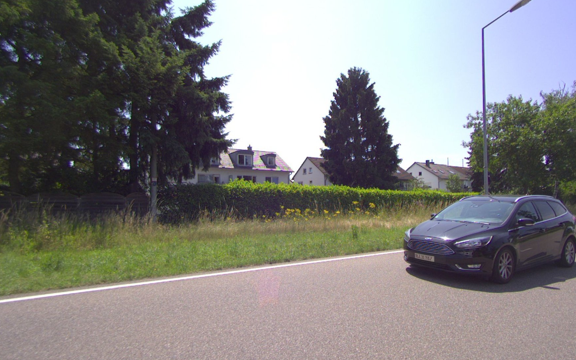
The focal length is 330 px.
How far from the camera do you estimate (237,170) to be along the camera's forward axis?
48.5 meters

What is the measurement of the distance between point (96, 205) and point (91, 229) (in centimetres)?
634

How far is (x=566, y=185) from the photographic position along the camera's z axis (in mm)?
44987

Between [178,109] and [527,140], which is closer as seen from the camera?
[178,109]

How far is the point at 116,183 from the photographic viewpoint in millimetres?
15295

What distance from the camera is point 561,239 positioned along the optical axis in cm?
694

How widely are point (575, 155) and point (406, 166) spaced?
49605 millimetres

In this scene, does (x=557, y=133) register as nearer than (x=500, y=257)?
No

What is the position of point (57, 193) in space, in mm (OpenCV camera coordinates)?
(-10087, 542, 13953)

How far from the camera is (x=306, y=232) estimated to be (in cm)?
1107

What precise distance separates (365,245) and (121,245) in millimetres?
6462

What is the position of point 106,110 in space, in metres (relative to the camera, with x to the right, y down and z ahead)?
(-7.13, -2.60, 12.63)

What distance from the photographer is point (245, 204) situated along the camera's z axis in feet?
60.2

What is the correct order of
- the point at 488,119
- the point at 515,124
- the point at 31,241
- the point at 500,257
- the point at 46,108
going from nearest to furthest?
the point at 500,257
the point at 31,241
the point at 46,108
the point at 515,124
the point at 488,119

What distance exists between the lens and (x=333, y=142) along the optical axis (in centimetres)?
3516

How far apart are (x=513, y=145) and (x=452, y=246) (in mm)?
27378

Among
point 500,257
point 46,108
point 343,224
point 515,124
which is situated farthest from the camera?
point 515,124

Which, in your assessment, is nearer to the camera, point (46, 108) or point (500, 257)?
point (500, 257)

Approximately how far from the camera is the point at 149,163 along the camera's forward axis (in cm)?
1593

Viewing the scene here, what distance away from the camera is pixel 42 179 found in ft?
45.1

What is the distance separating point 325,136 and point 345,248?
26.8 meters

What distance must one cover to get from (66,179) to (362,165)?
2514cm

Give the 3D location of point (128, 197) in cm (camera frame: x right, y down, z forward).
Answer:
(-772, 83, 1547)
